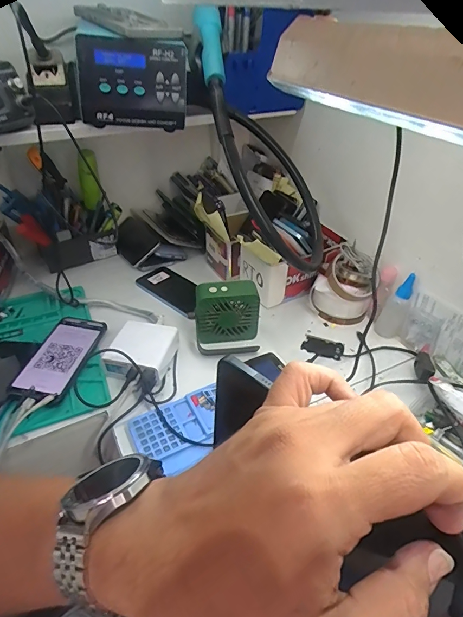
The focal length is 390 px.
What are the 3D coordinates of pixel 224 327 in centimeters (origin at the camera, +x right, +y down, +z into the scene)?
(-1.1, 3.0, 60.6)

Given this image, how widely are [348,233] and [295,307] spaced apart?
0.604 feet

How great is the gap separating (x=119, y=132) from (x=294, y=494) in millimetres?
613

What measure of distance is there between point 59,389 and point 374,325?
491 millimetres

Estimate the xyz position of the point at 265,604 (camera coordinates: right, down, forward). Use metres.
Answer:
(0.012, 0.104, 0.136)

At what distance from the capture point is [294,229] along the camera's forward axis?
2.137 ft

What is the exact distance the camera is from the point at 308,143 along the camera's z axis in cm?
74.5

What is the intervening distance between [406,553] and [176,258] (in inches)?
27.17

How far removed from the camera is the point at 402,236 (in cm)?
60.8

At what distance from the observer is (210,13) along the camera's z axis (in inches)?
21.97

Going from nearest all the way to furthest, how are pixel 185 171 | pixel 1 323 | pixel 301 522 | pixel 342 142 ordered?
pixel 301 522 → pixel 1 323 → pixel 342 142 → pixel 185 171

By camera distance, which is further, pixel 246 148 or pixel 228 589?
pixel 246 148

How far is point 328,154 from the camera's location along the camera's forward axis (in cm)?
73.5

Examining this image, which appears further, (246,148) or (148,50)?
(246,148)

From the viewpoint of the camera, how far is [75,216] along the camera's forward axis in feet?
2.50

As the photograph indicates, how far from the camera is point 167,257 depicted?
78.5 cm

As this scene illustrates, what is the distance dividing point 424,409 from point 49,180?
695mm

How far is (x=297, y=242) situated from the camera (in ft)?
2.11

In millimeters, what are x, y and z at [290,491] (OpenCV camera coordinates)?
(21, 66, 139)

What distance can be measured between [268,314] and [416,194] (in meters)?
0.30

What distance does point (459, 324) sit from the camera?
0.55m

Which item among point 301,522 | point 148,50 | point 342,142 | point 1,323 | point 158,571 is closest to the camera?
point 301,522

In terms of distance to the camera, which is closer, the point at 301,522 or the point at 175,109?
the point at 301,522
